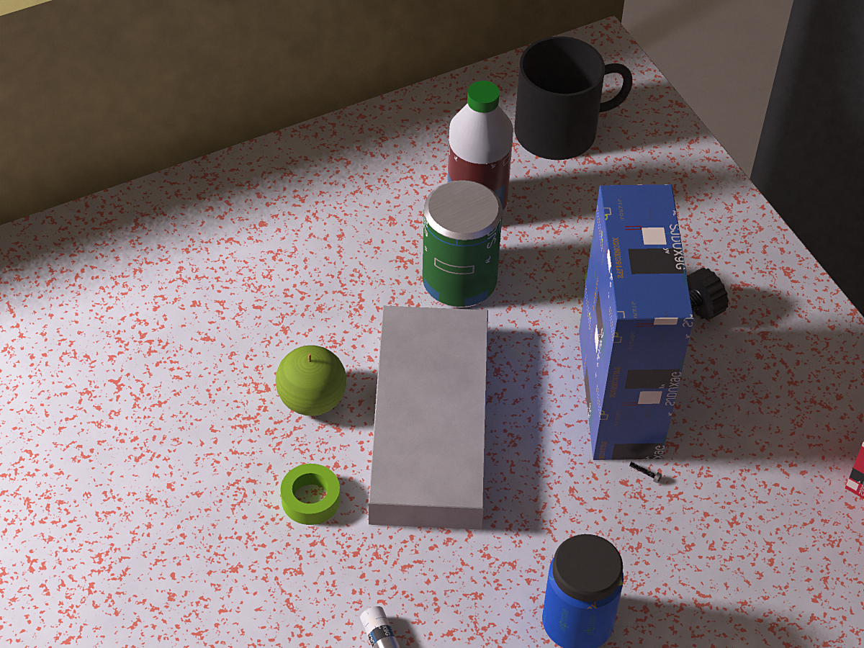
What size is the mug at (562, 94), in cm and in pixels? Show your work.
Real size ≈ 12.7 cm
Edges: (528, 151), (592, 46)
Apparent size = sqrt((592 - 528)^2 + (151 - 46)^2) = 123 px
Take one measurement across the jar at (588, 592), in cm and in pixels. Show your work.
Real size ≈ 6.0 cm
Edges: (546, 586), (619, 597)
Apparent size = sqrt((619 - 546)^2 + (597 - 586)^2) = 74 px
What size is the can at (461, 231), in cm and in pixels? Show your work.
Real size ≈ 12.5 cm
Edges: (456, 307), (465, 181)
Apparent size = sqrt((465 - 456)^2 + (307 - 181)^2) = 126 px
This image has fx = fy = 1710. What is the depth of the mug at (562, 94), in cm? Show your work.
Distance from the camera = focal length * real size / apparent size = 1710 * 12.7 / 123 = 176.6 cm
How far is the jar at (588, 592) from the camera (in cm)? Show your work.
Distance from the camera = focal length * real size / apparent size = 1710 * 6.0 / 74 = 138.6 cm
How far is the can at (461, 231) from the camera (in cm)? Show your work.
Distance from the camera = focal length * real size / apparent size = 1710 * 12.5 / 126 = 169.6 cm
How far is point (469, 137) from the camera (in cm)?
164.2
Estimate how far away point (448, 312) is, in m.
1.624
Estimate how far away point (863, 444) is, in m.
1.496
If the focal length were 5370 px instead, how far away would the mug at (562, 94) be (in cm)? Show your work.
Distance from the camera = focal length * real size / apparent size = 5370 * 12.7 / 123 = 554.5 cm
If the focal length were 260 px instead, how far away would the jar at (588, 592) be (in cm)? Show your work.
Distance from the camera = focal length * real size / apparent size = 260 * 6.0 / 74 = 21.1 cm
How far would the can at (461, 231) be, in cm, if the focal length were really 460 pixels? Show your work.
Distance from the camera = focal length * real size / apparent size = 460 * 12.5 / 126 = 45.6 cm
